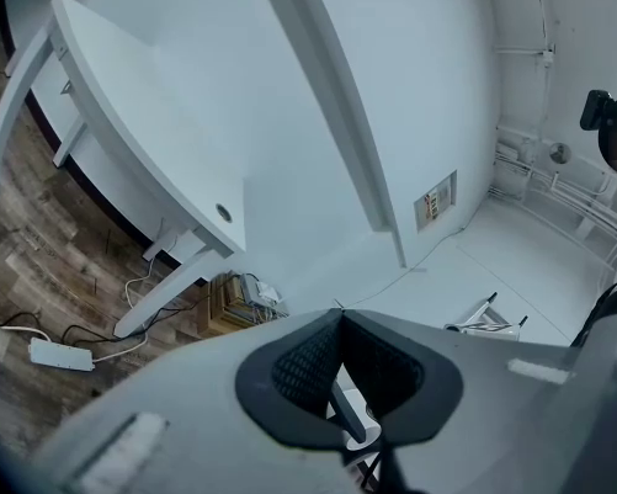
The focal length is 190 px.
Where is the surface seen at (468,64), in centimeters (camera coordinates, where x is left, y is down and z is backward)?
(-109.4, -126.6, -62.7)

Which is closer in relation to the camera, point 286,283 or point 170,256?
point 170,256

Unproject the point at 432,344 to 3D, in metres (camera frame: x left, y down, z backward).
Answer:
(-0.050, 0.043, -0.065)

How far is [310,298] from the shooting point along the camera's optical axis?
1663mm

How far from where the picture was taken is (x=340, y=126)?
0.880m

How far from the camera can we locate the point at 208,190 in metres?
0.483

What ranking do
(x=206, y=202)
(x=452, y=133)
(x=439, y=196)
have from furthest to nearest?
(x=439, y=196)
(x=452, y=133)
(x=206, y=202)

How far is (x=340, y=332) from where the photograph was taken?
107 millimetres

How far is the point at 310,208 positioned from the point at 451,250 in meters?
1.665

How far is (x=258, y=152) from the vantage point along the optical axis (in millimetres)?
854

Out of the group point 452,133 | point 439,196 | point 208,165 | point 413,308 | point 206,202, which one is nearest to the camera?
point 206,202

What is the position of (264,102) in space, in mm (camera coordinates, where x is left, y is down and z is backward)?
(230, -656, -715)

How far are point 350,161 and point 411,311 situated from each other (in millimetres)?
1485

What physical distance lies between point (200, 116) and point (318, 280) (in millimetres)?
1357

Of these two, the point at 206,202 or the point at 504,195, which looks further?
the point at 504,195

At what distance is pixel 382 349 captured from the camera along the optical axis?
7.6 cm

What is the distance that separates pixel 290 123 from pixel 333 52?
0.412m

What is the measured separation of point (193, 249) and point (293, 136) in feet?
2.835

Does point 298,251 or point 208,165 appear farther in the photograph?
point 298,251

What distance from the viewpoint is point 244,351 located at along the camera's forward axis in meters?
0.074

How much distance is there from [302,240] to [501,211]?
241.6 cm

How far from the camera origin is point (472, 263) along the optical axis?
5.008 ft

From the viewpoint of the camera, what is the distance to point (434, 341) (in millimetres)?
67
